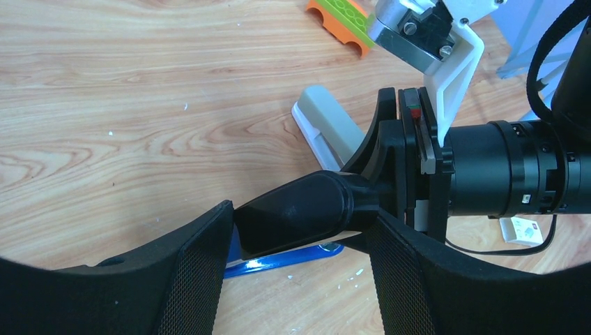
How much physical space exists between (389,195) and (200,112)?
0.190m

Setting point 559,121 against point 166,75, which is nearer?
point 559,121

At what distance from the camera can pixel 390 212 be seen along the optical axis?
166mm

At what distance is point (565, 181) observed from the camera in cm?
15.2

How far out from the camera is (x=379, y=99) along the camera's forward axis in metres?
0.191

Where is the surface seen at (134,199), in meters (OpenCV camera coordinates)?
(-0.125, 0.021, 0.224)

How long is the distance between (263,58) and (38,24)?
0.632 ft

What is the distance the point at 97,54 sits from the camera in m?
0.252

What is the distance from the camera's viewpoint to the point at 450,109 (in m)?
0.151

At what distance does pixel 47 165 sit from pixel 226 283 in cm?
15.2

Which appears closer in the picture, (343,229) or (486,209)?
(343,229)

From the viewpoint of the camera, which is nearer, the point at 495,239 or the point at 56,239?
the point at 56,239

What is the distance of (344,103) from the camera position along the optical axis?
35.5 centimetres

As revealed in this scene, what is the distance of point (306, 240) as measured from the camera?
12.8 cm

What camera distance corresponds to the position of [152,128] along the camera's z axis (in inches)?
9.81

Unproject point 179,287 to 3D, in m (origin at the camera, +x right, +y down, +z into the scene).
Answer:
(-0.034, 0.032, 0.083)

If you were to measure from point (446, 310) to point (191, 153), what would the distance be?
0.759 ft

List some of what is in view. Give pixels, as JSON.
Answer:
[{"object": "stapler", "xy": [279, 259]}]
